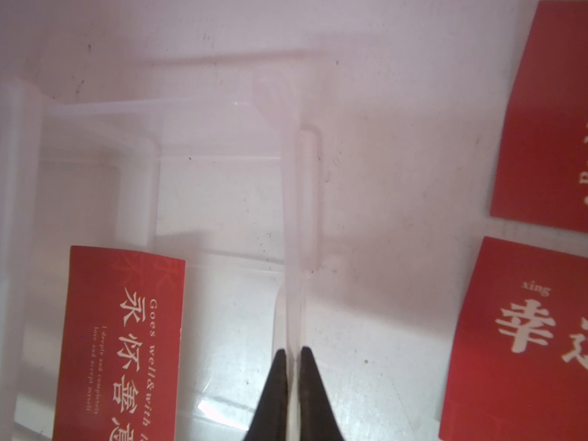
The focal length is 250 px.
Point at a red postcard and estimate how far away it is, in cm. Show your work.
Position in the image: (117, 383)
Edges: (62, 343), (179, 354)
Span in pixels = sqrt((179 - 62)**2 + (354 - 343)**2) = 118 px
Physical span ~ 6.8 cm
Distance from the camera = focal length * physical span / span in pixels = 250 * 6.8 / 118 = 14.4 cm
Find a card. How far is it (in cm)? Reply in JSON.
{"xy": [555, 371], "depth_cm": 11.2}
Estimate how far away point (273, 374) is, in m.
0.079
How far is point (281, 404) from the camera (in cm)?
6.8
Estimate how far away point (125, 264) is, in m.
0.141
